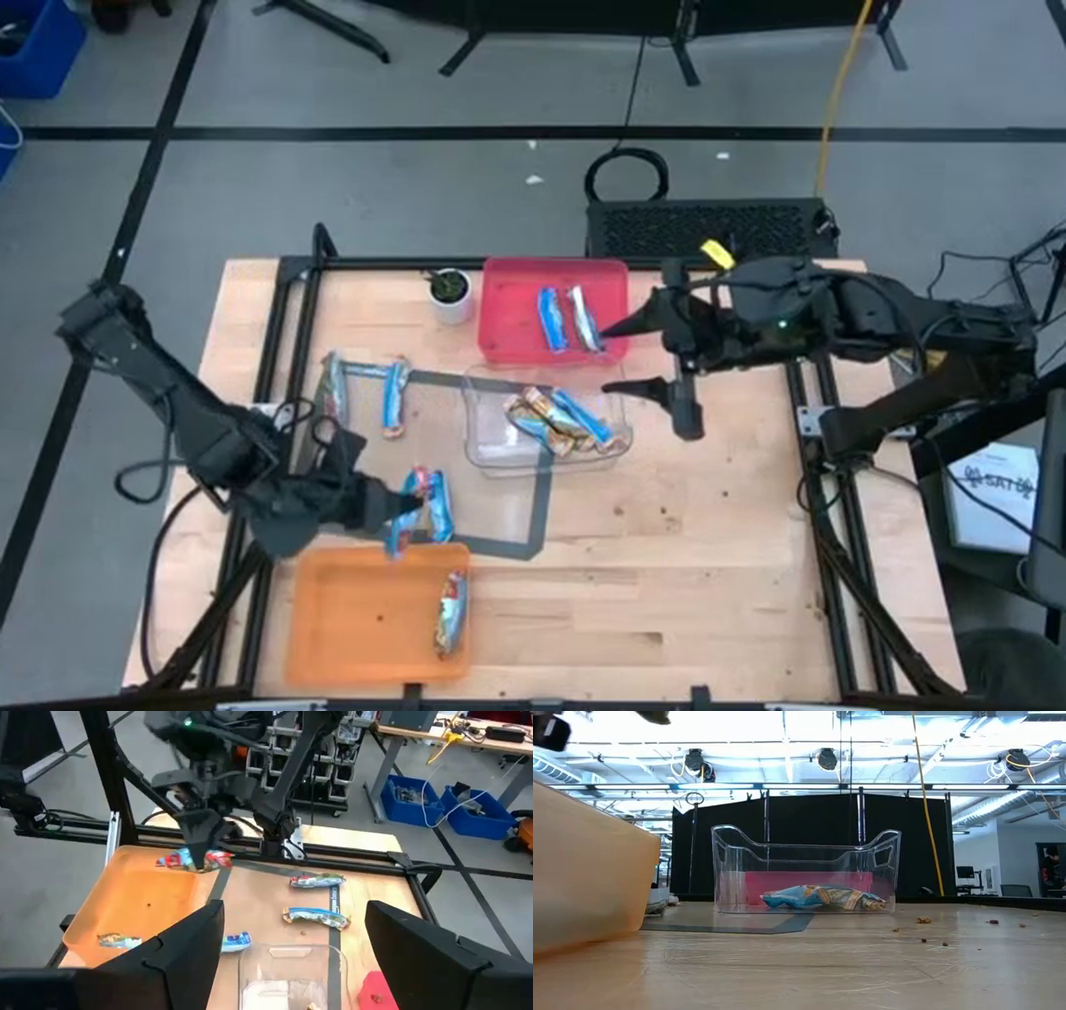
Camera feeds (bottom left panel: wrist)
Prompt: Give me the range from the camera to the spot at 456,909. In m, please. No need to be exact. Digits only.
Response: 1.77

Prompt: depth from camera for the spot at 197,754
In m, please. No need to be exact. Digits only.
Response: 0.39

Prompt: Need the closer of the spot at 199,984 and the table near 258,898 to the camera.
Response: spot at 199,984

